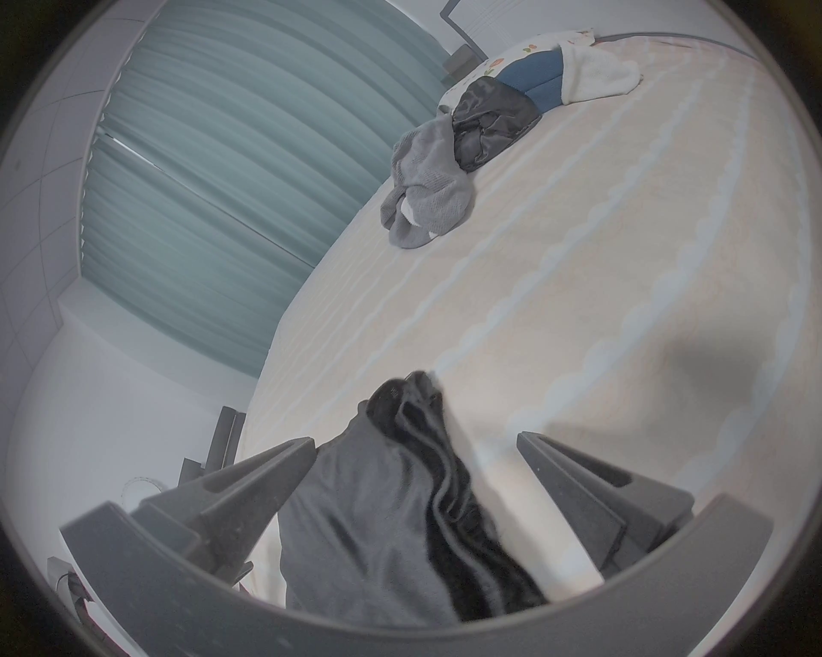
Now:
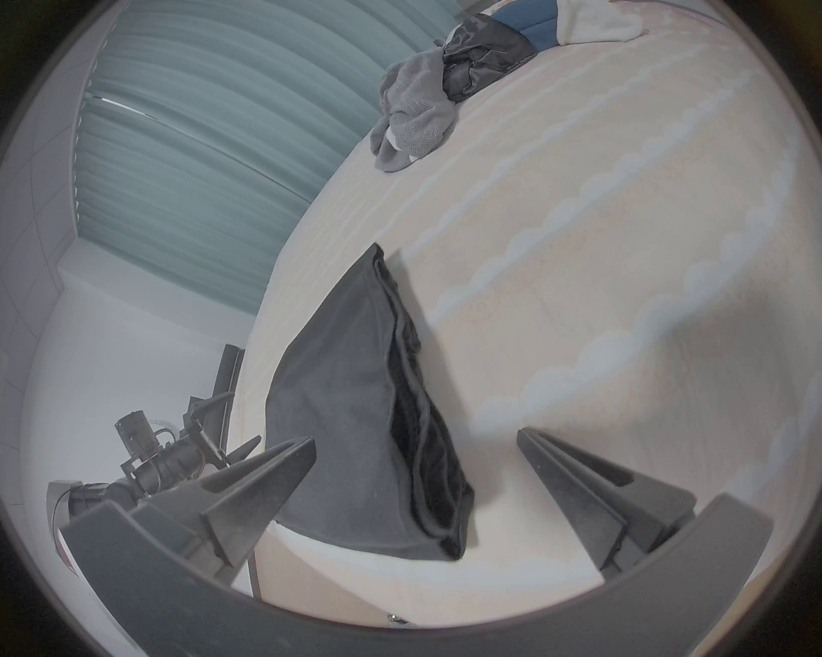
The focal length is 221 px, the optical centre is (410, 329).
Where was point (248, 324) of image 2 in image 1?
[249, 386]
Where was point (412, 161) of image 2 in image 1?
[432, 237]
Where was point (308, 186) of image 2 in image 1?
[310, 252]
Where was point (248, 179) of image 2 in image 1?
[252, 242]
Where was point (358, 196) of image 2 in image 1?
[371, 272]
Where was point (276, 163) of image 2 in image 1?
[280, 228]
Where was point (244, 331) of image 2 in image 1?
[243, 394]
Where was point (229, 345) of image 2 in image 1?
[226, 408]
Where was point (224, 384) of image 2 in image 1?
[219, 450]
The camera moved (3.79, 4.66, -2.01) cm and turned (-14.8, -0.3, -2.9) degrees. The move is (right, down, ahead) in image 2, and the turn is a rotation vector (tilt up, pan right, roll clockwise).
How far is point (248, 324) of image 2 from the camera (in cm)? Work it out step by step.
In image 1: (249, 386)
Lens distortion: too large to triangulate
Depth by eye: about 220.4 cm
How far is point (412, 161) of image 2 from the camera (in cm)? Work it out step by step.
In image 1: (432, 237)
Lens distortion: too large to triangulate
Depth by eye: about 27.0 cm
